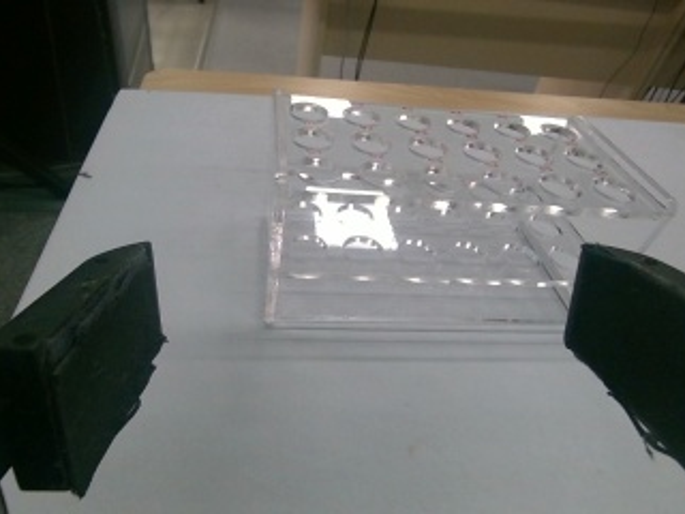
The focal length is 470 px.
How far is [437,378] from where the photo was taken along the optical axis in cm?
19.4

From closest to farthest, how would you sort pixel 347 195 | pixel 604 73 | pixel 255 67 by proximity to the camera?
1. pixel 347 195
2. pixel 604 73
3. pixel 255 67

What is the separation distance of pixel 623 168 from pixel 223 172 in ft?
0.687

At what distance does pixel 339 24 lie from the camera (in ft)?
4.721

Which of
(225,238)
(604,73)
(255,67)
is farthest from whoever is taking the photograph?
(255,67)

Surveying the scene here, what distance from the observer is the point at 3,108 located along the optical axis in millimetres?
1131

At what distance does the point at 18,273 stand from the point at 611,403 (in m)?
1.216

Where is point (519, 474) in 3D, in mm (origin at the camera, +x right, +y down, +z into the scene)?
(63, 77, 169)

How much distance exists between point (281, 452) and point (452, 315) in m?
0.103

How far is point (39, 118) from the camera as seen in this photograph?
46.43 inches

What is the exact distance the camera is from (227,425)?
163 millimetres

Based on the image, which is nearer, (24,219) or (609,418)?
(609,418)

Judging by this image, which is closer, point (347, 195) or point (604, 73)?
point (347, 195)

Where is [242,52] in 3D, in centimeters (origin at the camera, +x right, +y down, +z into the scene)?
(-52.5, -107.3, 240.3)

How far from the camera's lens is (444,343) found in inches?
8.23

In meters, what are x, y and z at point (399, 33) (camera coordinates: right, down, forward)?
(0.176, -0.703, 1.468)

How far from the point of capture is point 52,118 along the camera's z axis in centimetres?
118.9

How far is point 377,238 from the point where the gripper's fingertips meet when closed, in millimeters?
69

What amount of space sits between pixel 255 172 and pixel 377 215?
141 mm

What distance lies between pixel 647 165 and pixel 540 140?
0.226m

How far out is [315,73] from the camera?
156.7 cm

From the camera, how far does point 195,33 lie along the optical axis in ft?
8.332

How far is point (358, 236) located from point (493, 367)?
3.32 inches

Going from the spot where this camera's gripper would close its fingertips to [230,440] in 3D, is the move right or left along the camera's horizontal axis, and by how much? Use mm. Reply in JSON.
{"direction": "left", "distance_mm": 42}

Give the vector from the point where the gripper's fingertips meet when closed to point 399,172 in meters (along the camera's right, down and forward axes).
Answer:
(0.018, -0.034, 0.065)

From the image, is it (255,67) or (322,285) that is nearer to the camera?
(322,285)

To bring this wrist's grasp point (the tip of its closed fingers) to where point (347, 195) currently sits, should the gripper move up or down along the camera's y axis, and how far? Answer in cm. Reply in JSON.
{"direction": "up", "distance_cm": 2.3}
